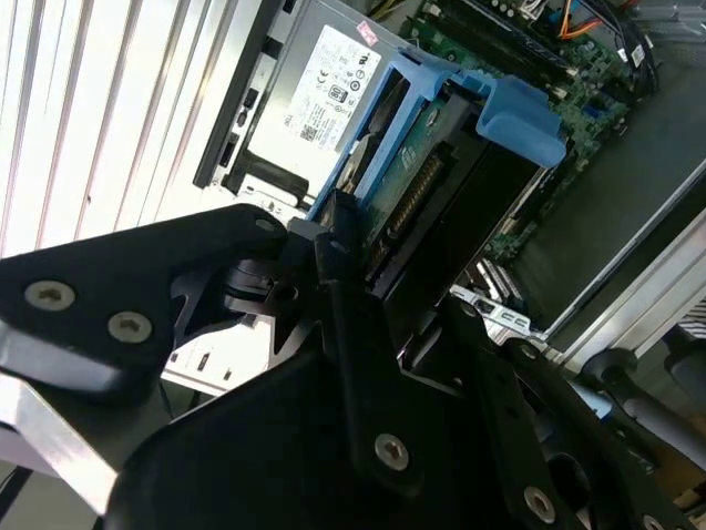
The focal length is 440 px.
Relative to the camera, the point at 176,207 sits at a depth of 0.517 metres.
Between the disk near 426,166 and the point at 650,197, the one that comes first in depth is the disk near 426,166.
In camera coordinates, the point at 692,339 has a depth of 0.844 metres.
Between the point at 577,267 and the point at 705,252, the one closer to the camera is the point at 577,267.
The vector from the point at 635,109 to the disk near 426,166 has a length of 0.452 metres.
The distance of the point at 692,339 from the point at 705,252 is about 0.377 metres.
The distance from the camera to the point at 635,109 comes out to 0.448 metres.
